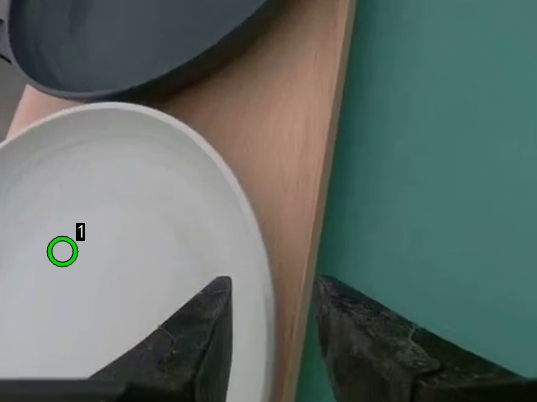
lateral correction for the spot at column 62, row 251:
4 inches to the left.
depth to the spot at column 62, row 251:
8 inches.
